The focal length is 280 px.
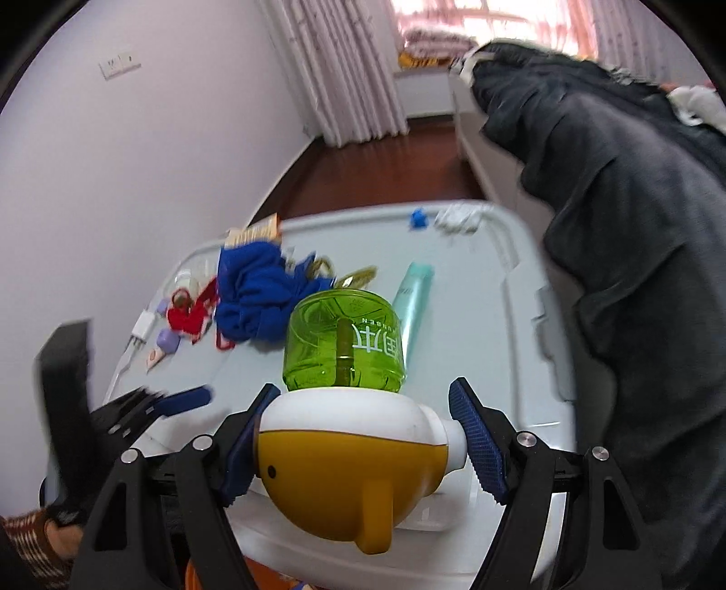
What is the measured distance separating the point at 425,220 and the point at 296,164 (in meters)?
1.483

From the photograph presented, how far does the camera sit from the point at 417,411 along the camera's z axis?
3.00 inches

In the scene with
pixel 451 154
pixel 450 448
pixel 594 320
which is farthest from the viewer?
pixel 451 154

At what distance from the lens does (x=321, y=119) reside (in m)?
1.526

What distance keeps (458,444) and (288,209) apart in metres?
1.437

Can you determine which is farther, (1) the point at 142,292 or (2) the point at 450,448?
(1) the point at 142,292

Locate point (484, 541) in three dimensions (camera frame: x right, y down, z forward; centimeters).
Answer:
(8.5, 16.2, 13.6)

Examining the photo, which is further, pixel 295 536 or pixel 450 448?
pixel 295 536

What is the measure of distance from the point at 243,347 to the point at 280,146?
57.74 inches

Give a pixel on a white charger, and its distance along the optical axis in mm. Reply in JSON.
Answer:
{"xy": [140, 328], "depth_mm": 377}

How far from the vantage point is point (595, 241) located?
19.0 cm

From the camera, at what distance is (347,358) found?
9.1 centimetres

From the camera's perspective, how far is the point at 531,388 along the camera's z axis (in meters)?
0.192

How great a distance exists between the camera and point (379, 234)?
0.369 meters

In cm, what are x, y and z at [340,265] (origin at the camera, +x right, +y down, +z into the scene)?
(-3.1, -6.4, 35.1)

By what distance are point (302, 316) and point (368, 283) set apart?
222mm

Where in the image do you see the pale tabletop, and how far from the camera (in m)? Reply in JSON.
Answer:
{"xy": [477, 327], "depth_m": 0.248}

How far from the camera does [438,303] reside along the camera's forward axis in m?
0.276

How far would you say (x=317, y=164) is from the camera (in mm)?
1606
